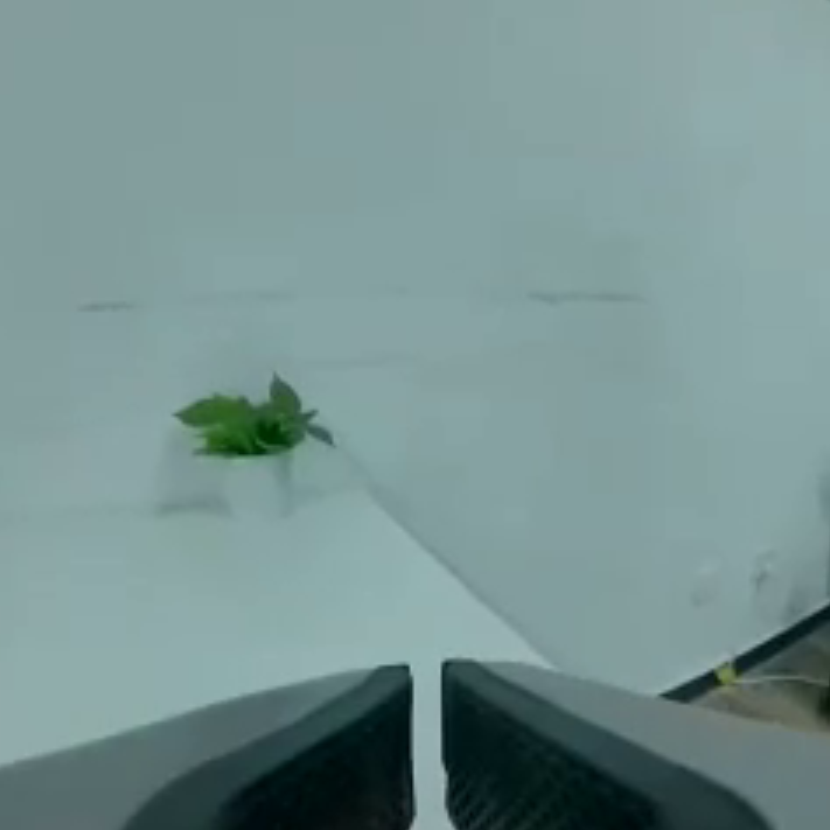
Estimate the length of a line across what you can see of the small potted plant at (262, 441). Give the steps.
True size ≈ 15.5 cm
Endpoints: (238, 397), (292, 495)
Apparent size = sqrt((292 - 238)^2 + (495 - 397)^2) = 112 px
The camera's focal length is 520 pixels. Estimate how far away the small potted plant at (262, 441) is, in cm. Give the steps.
Depth = focal length * true size / apparent size = 520 * 15.5 / 112 = 72.0 cm
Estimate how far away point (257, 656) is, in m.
0.393
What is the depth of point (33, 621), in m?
0.419
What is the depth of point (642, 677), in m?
1.193
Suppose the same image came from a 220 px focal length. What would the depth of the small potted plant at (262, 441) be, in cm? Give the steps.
Depth = focal length * true size / apparent size = 220 * 15.5 / 112 = 30.4 cm
